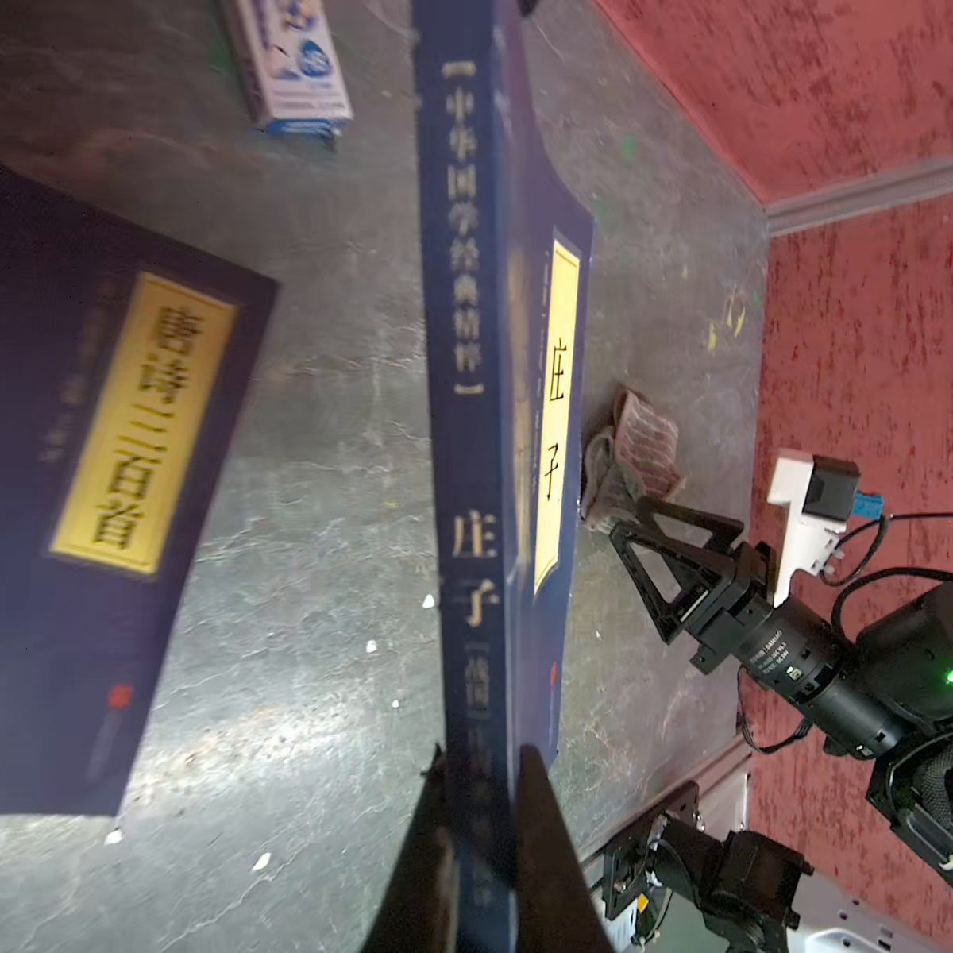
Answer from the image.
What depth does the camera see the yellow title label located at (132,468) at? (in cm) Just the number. 18.2
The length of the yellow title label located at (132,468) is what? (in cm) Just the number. 9.2
